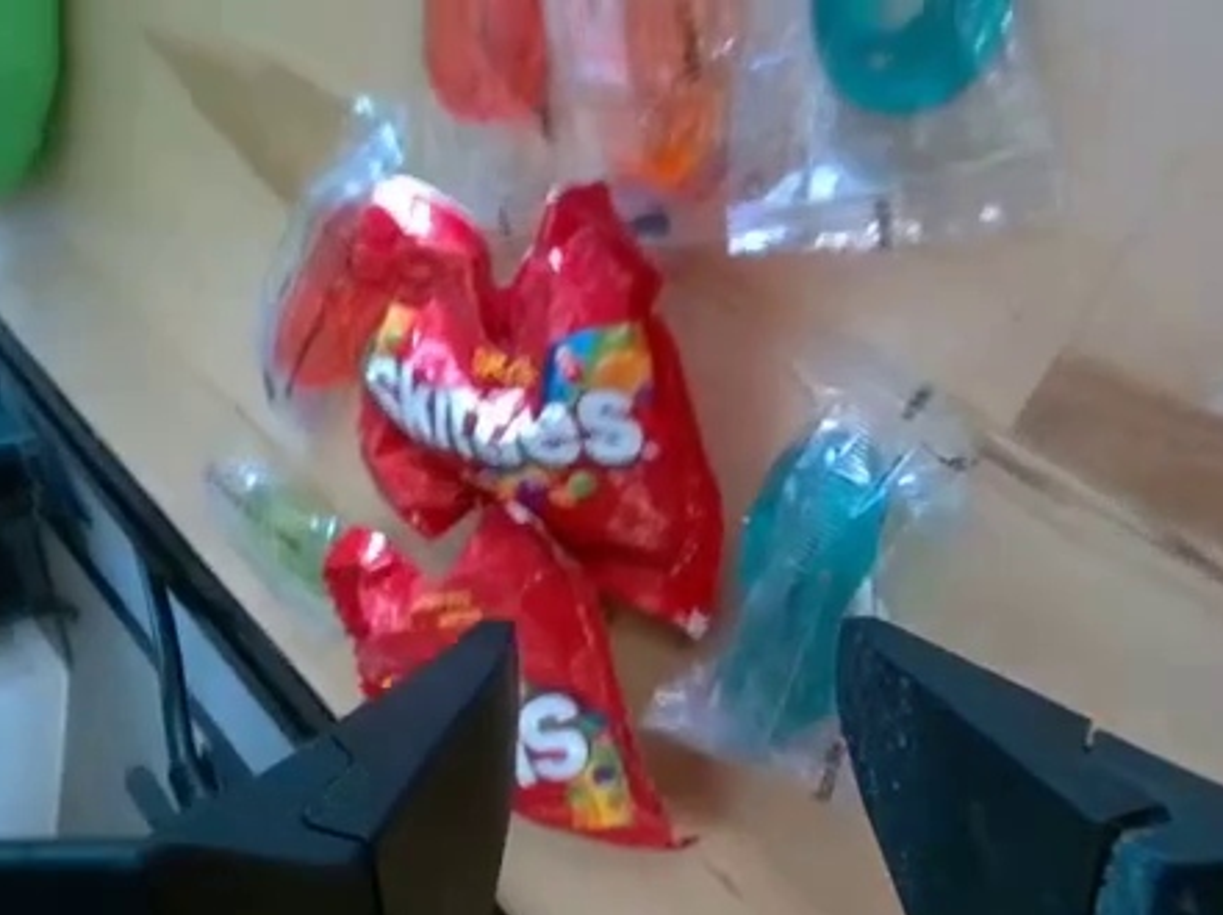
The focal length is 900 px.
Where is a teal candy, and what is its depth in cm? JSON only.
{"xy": [902, 70], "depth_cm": 11.3}
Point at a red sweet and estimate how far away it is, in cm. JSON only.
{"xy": [586, 794], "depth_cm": 14.8}
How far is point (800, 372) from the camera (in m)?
0.130
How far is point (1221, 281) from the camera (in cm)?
9.7
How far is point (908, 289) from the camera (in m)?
0.119
